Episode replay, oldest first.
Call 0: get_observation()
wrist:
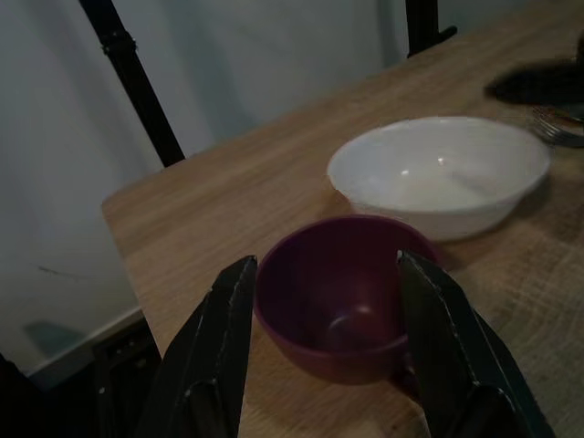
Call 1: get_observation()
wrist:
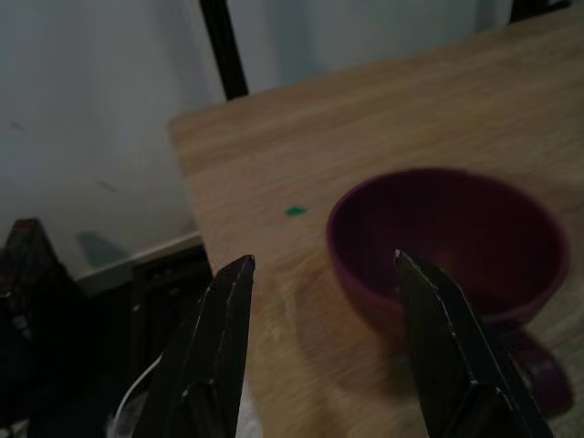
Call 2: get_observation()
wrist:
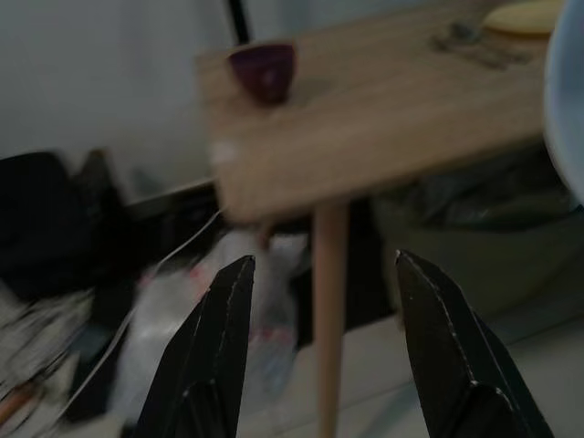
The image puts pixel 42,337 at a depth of 113.0 cm.
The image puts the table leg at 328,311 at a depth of 53.4 cm.
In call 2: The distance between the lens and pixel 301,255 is 117.4 cm.
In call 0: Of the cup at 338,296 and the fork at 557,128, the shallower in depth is the cup.
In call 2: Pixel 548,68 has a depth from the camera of 19.1 cm.
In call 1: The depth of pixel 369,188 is 20.4 cm.
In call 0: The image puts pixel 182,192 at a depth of 44.6 cm.
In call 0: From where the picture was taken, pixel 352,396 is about 20.9 cm away.
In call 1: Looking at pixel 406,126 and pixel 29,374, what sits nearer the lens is pixel 406,126.
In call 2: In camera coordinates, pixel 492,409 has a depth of 6.6 cm.
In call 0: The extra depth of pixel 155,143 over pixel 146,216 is 39.0 cm.
